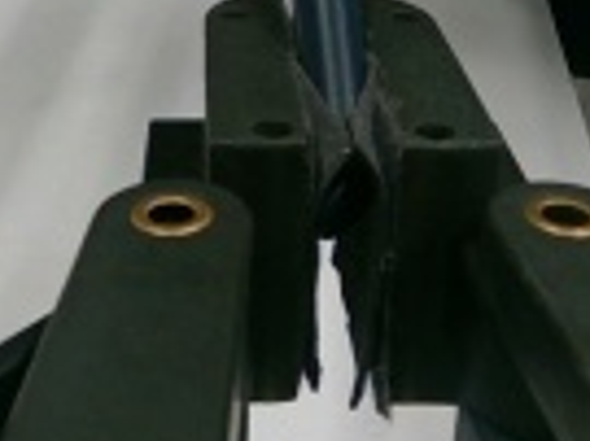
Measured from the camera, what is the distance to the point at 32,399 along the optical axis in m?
0.060

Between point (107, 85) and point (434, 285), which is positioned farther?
point (107, 85)

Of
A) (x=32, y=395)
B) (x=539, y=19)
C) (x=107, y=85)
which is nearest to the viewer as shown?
(x=32, y=395)

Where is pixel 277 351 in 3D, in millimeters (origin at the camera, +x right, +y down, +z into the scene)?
(-2, 12, 89)

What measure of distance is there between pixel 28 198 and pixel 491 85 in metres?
0.171

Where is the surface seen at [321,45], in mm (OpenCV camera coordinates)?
(3, -19, 103)

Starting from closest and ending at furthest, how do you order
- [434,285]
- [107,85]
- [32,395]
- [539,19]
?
[32,395] → [434,285] → [107,85] → [539,19]

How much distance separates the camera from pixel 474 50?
0.349 metres

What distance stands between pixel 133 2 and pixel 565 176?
0.157m

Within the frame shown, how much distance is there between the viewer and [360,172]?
9.3 centimetres

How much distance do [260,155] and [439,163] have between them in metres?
0.016

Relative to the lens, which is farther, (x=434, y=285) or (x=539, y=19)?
(x=539, y=19)

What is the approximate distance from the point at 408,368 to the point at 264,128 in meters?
0.026

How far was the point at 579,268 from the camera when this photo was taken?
74 millimetres

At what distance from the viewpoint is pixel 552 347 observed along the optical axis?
68mm

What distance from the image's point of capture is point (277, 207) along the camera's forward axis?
0.086 m

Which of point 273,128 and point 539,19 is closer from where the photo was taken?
point 273,128

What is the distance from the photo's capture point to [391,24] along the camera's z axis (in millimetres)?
112

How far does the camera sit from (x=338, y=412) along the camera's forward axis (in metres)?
0.209

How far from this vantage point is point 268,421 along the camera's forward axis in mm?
204

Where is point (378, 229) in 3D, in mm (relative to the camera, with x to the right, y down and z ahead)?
(8, 1, 90)
